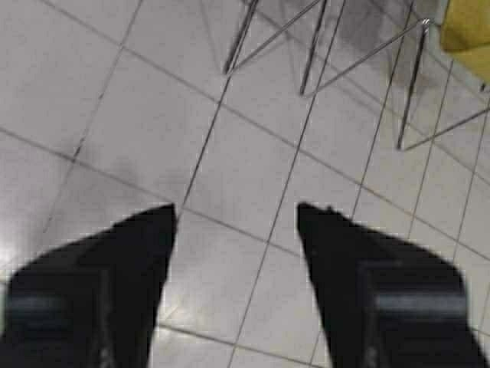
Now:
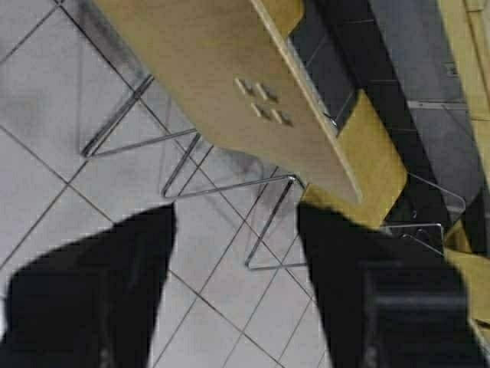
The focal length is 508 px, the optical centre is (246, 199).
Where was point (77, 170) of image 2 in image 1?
[224, 88]
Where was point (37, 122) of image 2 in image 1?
[179, 53]
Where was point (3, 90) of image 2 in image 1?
[145, 32]
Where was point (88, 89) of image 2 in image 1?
[210, 13]
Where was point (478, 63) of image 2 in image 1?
out of view
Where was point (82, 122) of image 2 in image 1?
[214, 44]
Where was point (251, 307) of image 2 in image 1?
[415, 189]
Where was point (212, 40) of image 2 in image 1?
out of view
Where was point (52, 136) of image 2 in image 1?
[194, 63]
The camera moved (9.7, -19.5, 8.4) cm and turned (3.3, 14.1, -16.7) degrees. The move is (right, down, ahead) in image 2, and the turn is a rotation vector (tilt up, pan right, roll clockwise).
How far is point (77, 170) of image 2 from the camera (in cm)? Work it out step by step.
Same point in image 1: (224, 88)
Lens distortion: small
Corrected for the turn = (224, 88) rotated by (-3.3, -14.1, 16.7) degrees = (128, 95)
Disparity in y = 95 − 170 = -75 px
Pixels from centre = 95 − 199 = -104 px
Depth = (focal length × move down − pixels from centre × move ahead) ÷ disparity = (508 × (-19.5) − (-104) × 8.4) ÷ (-75) = (-9906 − (-873.6)) ÷ (-75) = -9032.4 ÷ (-75) = 120.4 cm
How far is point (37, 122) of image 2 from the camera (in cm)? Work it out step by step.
Same point in image 1: (179, 53)
Lens distortion: small
Corrected for the turn = (179, 53) rotated by (-3.3, -14.1, 16.7) degrees = (93, 45)
Disparity in y = 45 − 122 = -77 px
Pixels from centre = 45 − 199 = -154 px
Depth = (focal length × move down − pixels from centre × move ahead) ÷ disparity = (508 × (-19.5) − (-154) × 8.4) ÷ (-77) = (-9906 − (-1293.6)) ÷ (-77) = -8612.4 ÷ (-77) = 111.8 cm
